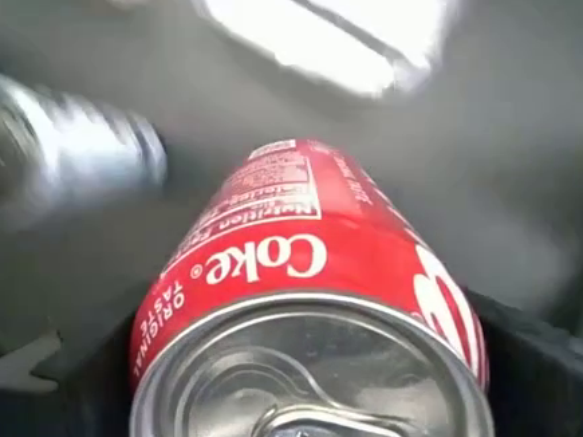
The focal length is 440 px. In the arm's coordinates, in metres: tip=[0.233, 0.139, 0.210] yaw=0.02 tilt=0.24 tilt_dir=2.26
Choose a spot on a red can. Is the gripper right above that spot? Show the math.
Red can: pixel (314, 335)
Spot straight below the gripper: (296, 291)
Gap right in the image ≈ 0.005 m
Gap up in the image ≈ 0.010 m (measured parallel to the ground, though from here the point appears below the landing spot)
Image right, in the arm's axes = (cos(yaw), sin(yaw)) = (cos(0.02), sin(0.02)) = (1.000, 0.020)
Image up, in the arm's axes = (-sin(yaw), cos(yaw)) = (-0.020, 1.000)
Move = gap right × image right + gap up × image up = 0.005 × (1.000, 0.020) + 0.010 × (-0.020, 1.000) = (0.005, 0.010) m
New position = tip + move = (0.233, 0.139) + (0.005, 0.010) = (0.238, 0.149) m
Distance to move = √(0.005² + 0.010²) = 0.011 m
Lined up (within 0.02 m)? 0.011 < 0.02, so yes
